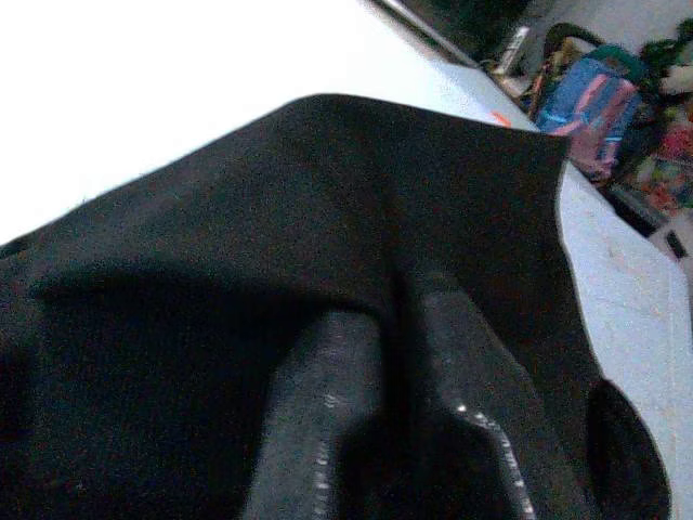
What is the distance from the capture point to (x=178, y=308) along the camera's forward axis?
0.248 ft

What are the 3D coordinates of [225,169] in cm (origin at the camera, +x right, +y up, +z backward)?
(-2.4, 1.7, -8.8)

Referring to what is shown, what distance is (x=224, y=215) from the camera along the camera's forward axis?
80mm

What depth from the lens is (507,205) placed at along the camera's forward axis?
12.2 centimetres

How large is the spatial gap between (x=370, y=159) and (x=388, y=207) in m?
0.013

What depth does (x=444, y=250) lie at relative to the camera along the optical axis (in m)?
0.109

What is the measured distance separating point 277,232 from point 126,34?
0.383 metres

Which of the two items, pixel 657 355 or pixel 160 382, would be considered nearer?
pixel 160 382

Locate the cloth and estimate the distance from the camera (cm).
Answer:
(218, 271), 7.1 cm

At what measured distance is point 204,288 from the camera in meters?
0.073

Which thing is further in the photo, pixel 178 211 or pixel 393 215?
pixel 393 215

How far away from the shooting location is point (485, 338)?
0.067 meters

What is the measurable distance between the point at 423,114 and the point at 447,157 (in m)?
0.014

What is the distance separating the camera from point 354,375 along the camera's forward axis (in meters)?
0.060

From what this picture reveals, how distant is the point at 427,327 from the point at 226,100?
356mm

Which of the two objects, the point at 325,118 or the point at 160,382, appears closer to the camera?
the point at 160,382

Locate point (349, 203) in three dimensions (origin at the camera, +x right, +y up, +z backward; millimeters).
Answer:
(1, 11, -92)

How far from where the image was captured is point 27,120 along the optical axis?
27.0 cm
